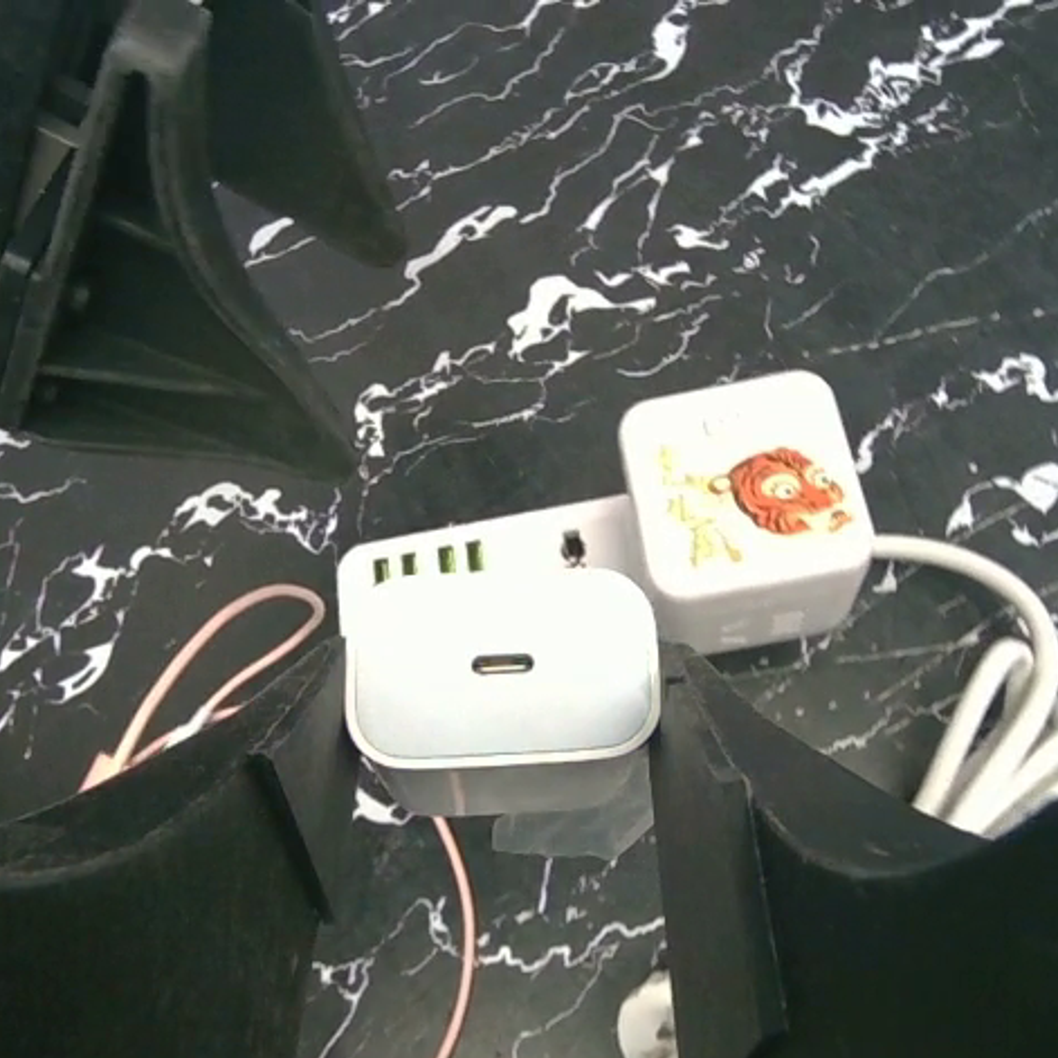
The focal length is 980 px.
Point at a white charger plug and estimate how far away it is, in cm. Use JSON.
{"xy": [497, 661], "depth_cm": 13.3}
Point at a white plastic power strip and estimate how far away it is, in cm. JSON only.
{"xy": [578, 533], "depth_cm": 31.1}
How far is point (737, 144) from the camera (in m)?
0.39
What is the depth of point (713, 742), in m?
0.10
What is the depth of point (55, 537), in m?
0.38
